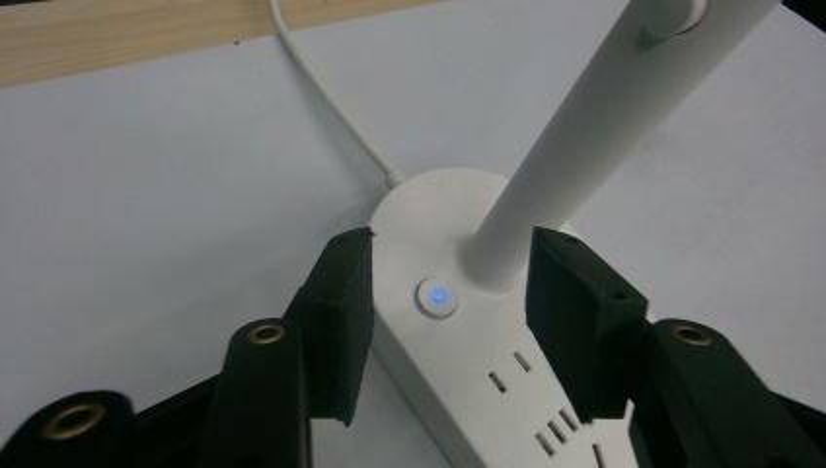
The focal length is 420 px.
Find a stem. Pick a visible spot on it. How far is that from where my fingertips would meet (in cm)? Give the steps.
Where the fingertips would meet: at (449, 262), depth ≈ 11.4 cm
Stem: at (573, 137), depth ≈ 10.4 cm
Forward = object depth − fingertip depth = 10.4 − 11.4 = -1.0 cm
Right of the fingertips ≈ 3.0 cm
Down from the fingertips ≈ -3.1 cm
Distance = √(forward² + right² + down²) = √((-1.0)² + 3.0² + (-3.1)²) = 4.4 cm
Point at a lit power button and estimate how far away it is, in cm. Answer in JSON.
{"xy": [439, 297], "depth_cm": 15.5}
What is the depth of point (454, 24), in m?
0.309
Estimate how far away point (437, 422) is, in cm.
14.8
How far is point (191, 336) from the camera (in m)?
0.160
